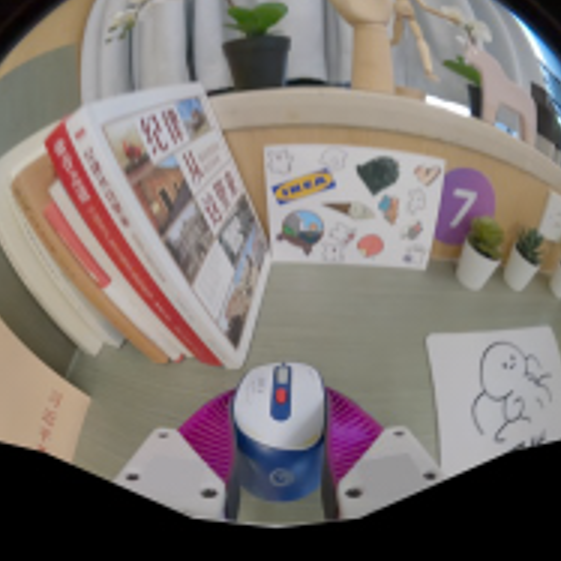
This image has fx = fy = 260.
[request] Along the viewing direction, how far away is the spot at [445, 283]? Answer in millimetres. Answer in JSON.
[reply] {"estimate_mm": 296}
[request] Along the viewing direction, how far away is the spot at [451, 349]? Answer in millimetres. Answer in JSON.
[reply] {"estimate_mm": 228}
[request] Along the viewing direction, how far away is the spot at [118, 268]? Answer in millimetres. Answer in JSON.
[reply] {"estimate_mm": 161}
